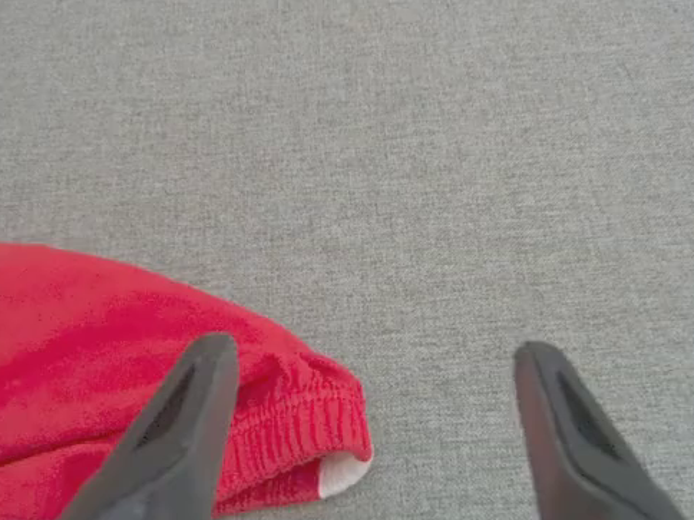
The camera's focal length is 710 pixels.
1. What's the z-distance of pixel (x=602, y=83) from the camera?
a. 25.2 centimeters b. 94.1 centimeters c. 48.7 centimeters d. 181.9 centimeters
a
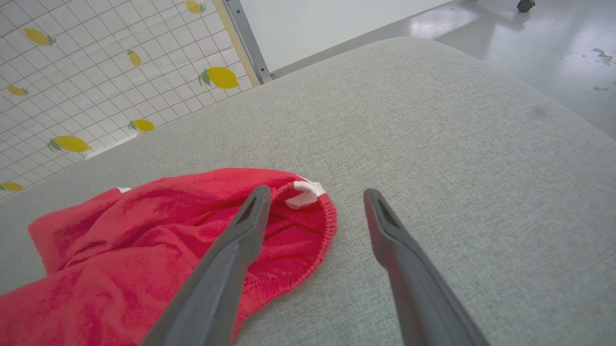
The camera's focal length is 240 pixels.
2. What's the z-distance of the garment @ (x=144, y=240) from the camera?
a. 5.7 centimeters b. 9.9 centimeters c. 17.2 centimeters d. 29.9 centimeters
c
